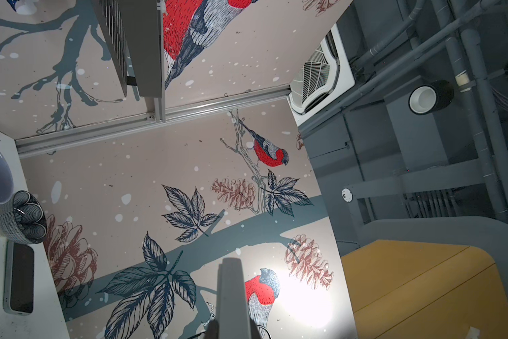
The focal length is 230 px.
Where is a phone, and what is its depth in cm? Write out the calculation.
Pixel: (19, 275)
Edge pixels: (5, 277), (33, 279)
Size in the image = √((33 − 5)² + (279 − 277)²) = 28 px
Real size ≈ 5.9 cm
Distance from the camera = focal length × real size / size in the image = 230 × 5.9 / 28 = 48.5 cm
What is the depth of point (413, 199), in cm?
193.6
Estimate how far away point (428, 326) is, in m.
1.132
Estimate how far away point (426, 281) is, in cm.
122.8
